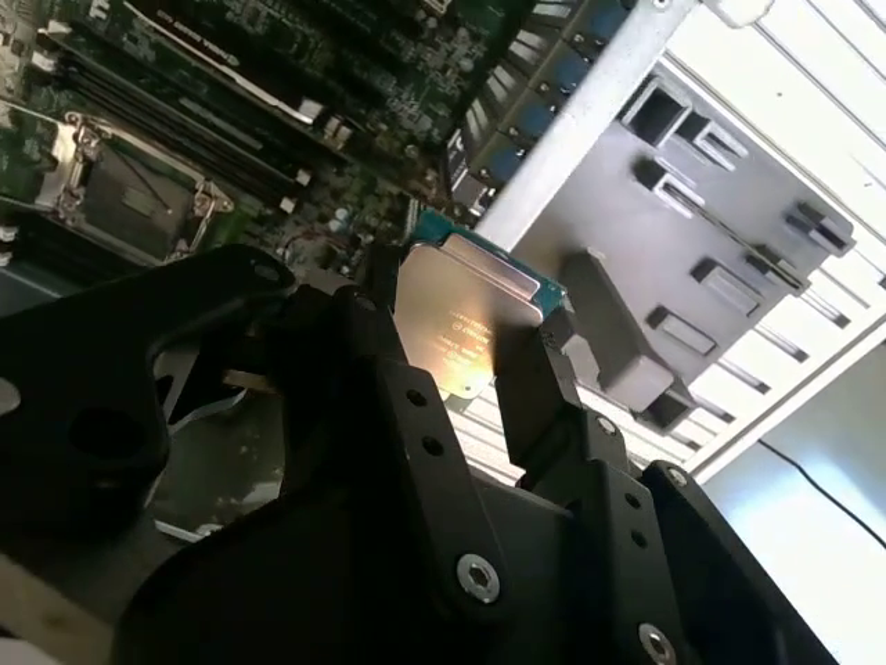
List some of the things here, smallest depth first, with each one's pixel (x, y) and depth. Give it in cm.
green computer motherboard: [57, 117]; 31.9 cm
white slotted rack: [806, 82]; 34.2 cm

